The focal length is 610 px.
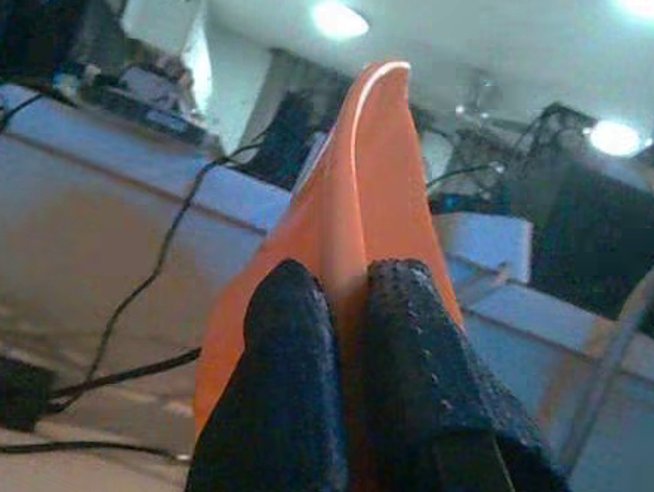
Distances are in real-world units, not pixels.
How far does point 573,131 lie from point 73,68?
57.7 centimetres

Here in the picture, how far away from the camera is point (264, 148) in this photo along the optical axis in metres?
0.521

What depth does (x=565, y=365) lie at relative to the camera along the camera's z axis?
0.500 meters

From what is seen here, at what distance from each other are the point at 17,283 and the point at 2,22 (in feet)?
0.699

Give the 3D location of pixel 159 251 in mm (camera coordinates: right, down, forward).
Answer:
(-131, 4, 460)

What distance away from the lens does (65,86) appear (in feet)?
1.348

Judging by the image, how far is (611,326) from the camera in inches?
19.17

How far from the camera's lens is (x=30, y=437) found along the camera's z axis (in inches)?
15.88

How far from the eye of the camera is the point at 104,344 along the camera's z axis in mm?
462

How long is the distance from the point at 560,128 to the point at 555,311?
1.138ft

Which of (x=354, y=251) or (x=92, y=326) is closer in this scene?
(x=354, y=251)

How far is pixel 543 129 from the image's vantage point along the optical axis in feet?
2.488

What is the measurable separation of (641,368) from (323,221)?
496 millimetres

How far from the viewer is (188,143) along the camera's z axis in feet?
1.398

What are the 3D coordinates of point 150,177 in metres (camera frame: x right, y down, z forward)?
(-0.135, -0.052, 0.448)

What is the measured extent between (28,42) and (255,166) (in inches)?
8.26

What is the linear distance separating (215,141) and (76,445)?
0.786 feet

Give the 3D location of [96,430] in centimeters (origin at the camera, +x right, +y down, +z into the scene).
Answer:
(-17.5, 14.0, 44.3)

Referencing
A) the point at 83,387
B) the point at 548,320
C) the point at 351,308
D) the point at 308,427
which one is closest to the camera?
the point at 308,427

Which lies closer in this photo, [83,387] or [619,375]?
[83,387]

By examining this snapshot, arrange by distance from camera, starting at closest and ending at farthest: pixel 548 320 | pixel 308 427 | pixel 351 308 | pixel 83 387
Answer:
pixel 308 427 < pixel 351 308 < pixel 83 387 < pixel 548 320

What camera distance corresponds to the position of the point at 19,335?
1.481ft
